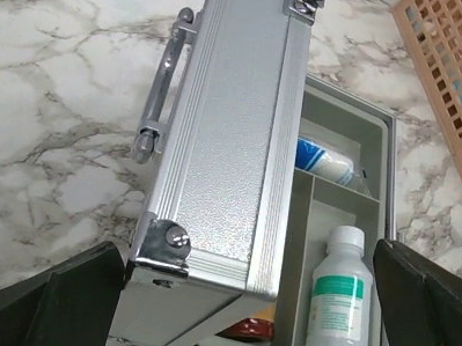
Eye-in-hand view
> I want to know the distance between the gripper fingertips and the grey metal rectangular medicine kit.
A. 14 millimetres
B. 8 millimetres
C. 25 millimetres
C.
> The white bottle is to the right of the end effector, true?
A. No
B. Yes
B.
> tcp to the white bottle along the approach axis, how far
A. 179 millimetres
B. 82 millimetres
C. 393 millimetres
B.
